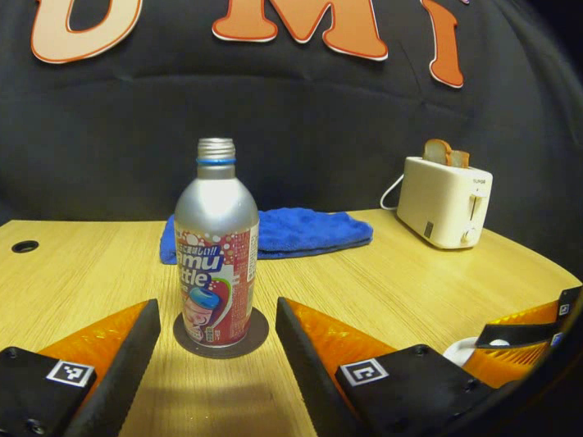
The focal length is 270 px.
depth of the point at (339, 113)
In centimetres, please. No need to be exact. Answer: 46 centimetres
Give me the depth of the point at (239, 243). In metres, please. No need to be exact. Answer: 0.16 metres
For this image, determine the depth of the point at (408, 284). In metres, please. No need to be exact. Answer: 0.34 metres
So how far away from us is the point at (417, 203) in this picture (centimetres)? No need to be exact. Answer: 53 centimetres
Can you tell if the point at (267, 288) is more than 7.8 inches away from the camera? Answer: Yes
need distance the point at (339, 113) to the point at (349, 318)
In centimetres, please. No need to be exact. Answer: 39 centimetres
